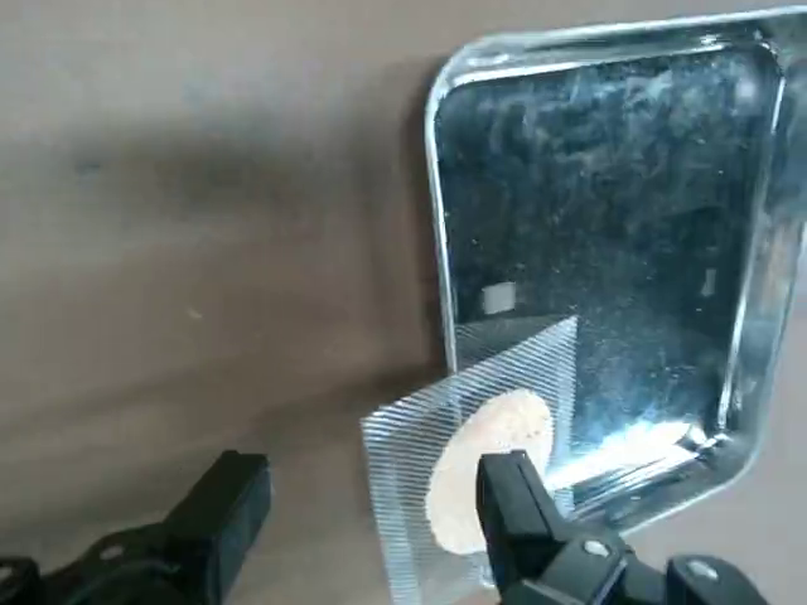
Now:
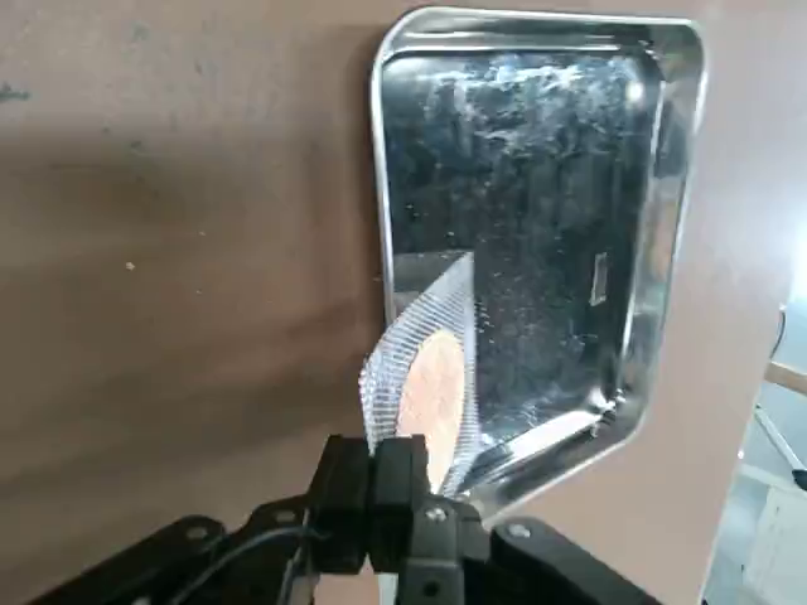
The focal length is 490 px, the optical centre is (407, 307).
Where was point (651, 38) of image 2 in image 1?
[766, 31]
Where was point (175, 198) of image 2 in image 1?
[237, 248]
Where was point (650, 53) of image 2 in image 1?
[766, 47]
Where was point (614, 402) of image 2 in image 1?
[716, 440]
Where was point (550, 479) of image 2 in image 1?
[636, 521]
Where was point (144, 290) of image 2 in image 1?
[211, 335]
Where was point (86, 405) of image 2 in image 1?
[163, 440]
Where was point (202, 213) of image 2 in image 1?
[262, 261]
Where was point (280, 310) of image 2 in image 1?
[341, 350]
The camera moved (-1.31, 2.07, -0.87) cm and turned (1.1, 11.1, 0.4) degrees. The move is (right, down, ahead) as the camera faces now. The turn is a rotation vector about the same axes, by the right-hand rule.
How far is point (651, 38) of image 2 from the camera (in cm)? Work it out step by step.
Same point in image 1: (766, 31)
Lens distortion: small
With the camera's turn undone = (766, 31) rotated by (-1.1, -11.1, -0.4) degrees = (633, 70)
Parallax in y = 70 - 38 = 32 px
Pixels from centre = 70 - 307 = -237 px
Depth = (focal length * move down - pixels from centre * move ahead) / parallax = (490 * 2.07 - (-237) * (-0.87)) / 32 = (1014.3 - 206.19) / 32 = 808.11 / 32 = 25.3 cm
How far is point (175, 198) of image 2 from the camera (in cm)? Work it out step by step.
Same point in image 1: (237, 248)
Lens distortion: small
With the camera's turn undone = (237, 248) rotated by (-1.1, -11.1, -0.4) degrees = (122, 254)
Parallax in y = 254 - 198 = 56 px
Pixels from centre = 254 - 307 = -53 px
Depth = (focal length * move down - pixels from centre * move ahead) / parallax = (490 * 2.07 - (-53) * (-0.87)) / 56 = (1014.3 - 46.11) / 56 = 968.19 / 56 = 17.3 cm
